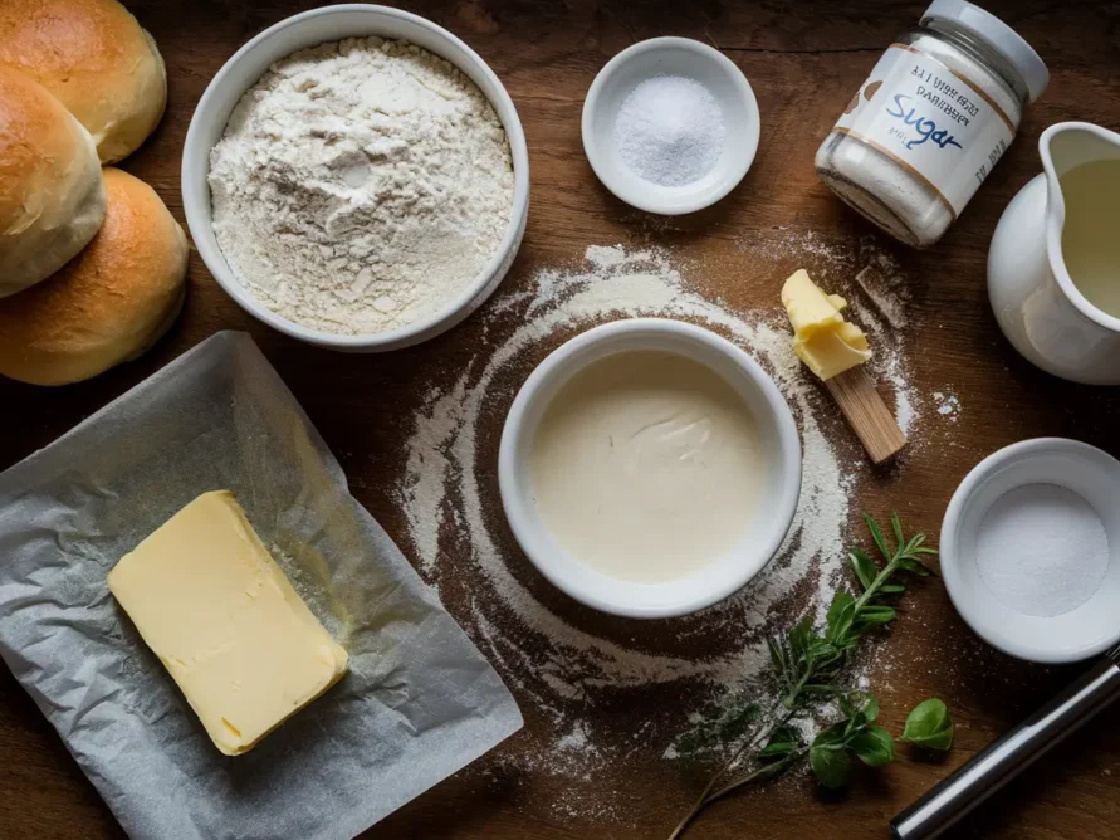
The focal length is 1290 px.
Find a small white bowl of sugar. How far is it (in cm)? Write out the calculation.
Location: (1051, 551)
Edge pixels: (984, 460), (1118, 640)
Size in the image = √((1118 - 984)² + (640 - 460)²) = 224 px
Actual size ≈ 10.4 cm
Distance from the camera = focal length × actual size / size in the image = 1290 × 10.4 / 224 = 59.9 cm
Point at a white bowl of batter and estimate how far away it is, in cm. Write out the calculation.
Location: (647, 468)
Edge pixels: (502, 445), (800, 488)
Size in the image = √((800 - 502)² + (488 - 445)²) = 301 px
Actual size ≈ 13.8 cm
Distance from the camera = focal length × actual size / size in the image = 1290 × 13.8 / 301 = 59.1 cm
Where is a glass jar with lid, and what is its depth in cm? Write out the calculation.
Location: (932, 121)
Edge pixels: (865, 213), (1003, 23)
Size in the image = √((1003 - 865)² + (213 - 23)²) = 235 px
Actual size ≈ 10.4 cm
Distance from the camera = focal length × actual size / size in the image = 1290 × 10.4 / 235 = 57.1 cm
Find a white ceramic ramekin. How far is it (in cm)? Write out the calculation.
Location: (309, 38)
Edge pixels: (235, 53), (484, 298)
Size in the image = √((484 - 235)² + (298 - 53)²) = 349 px
Actual size ≈ 15.3 cm
Distance from the camera = focal length × actual size / size in the image = 1290 × 15.3 / 349 = 56.6 cm
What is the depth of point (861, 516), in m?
0.615
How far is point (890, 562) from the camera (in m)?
0.601
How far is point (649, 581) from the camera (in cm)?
58.8
